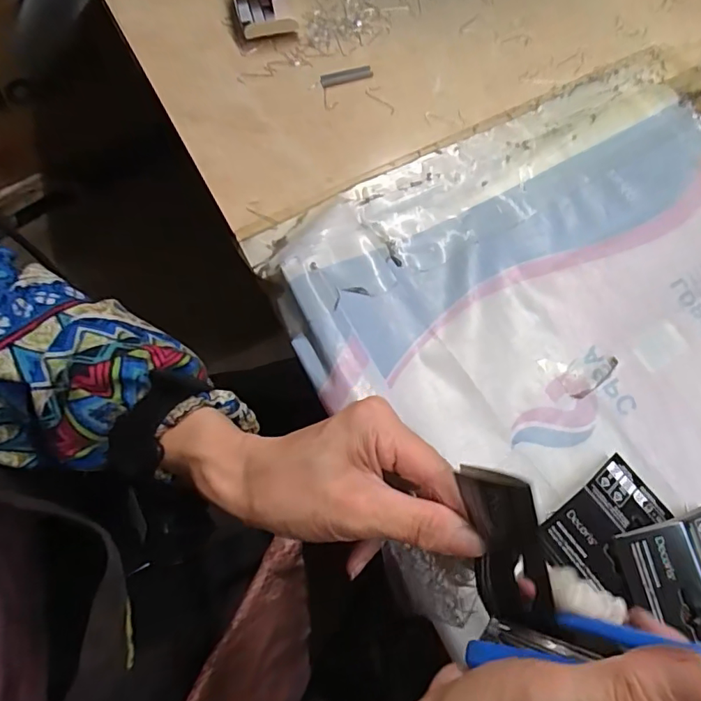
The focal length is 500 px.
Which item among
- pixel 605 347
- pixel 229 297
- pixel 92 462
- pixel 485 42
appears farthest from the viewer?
pixel 229 297

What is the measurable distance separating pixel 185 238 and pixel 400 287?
3.278 ft

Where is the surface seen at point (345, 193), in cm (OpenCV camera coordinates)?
(-0.2, -12.9, 40.8)

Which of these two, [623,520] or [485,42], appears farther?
[485,42]

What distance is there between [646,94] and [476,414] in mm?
356

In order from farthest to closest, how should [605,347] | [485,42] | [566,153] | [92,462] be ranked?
1. [485,42]
2. [566,153]
3. [605,347]
4. [92,462]

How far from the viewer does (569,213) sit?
39.3 centimetres

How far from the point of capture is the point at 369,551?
0.259m

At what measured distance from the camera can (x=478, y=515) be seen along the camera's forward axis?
22.0cm

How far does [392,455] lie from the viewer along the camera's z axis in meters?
0.231

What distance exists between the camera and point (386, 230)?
1.304 feet

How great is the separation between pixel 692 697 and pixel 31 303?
13.64 inches

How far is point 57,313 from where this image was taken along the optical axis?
30.7 centimetres

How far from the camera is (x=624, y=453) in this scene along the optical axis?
32.4 cm

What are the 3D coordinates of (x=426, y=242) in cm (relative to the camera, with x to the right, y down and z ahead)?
(6.3, -8.8, 39.4)

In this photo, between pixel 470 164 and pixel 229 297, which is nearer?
pixel 470 164

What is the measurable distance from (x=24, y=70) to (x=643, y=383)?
40.65 inches

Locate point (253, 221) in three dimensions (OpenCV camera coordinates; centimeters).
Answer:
(-7.4, -10.4, 40.9)

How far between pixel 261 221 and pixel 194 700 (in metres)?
0.353

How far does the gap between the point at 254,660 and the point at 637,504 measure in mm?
318

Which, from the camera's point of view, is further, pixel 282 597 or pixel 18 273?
pixel 282 597

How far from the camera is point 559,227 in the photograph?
390mm

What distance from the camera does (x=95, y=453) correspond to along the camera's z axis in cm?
28.9
